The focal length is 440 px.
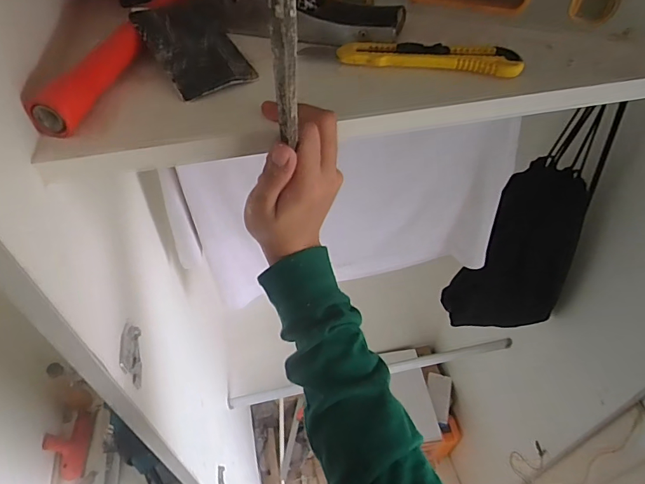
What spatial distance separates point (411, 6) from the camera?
432 millimetres

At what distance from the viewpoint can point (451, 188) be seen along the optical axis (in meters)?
0.66

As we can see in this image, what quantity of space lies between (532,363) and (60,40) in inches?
47.29

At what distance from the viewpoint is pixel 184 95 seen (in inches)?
13.02

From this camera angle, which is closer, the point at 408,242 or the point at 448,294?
the point at 408,242

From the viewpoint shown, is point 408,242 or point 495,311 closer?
point 408,242

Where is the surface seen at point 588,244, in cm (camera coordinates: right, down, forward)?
(60.9, 0.5, 102.6)

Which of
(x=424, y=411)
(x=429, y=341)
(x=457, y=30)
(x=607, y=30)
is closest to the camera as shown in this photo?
(x=607, y=30)

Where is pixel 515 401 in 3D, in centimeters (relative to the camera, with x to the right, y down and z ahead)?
(55.5, 46.0, 128.5)

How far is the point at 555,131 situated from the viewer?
0.68 metres

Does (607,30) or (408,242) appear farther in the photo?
(408,242)

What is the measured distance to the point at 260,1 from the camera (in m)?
0.38

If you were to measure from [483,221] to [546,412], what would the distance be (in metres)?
0.75

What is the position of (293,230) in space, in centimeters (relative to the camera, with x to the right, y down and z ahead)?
(-2.2, -0.9, 33.5)

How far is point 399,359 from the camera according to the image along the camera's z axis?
172.1 cm

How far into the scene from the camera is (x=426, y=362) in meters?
1.62

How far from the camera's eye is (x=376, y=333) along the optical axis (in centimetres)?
195.1

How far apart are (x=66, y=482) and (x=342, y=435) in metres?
0.93

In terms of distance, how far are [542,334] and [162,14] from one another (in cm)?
107.0

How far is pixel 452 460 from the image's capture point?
1718 mm

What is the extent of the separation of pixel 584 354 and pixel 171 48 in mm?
1047

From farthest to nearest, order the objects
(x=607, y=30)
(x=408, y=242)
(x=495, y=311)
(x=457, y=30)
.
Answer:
(x=495, y=311) > (x=408, y=242) > (x=457, y=30) > (x=607, y=30)

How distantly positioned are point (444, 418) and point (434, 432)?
0.205 feet
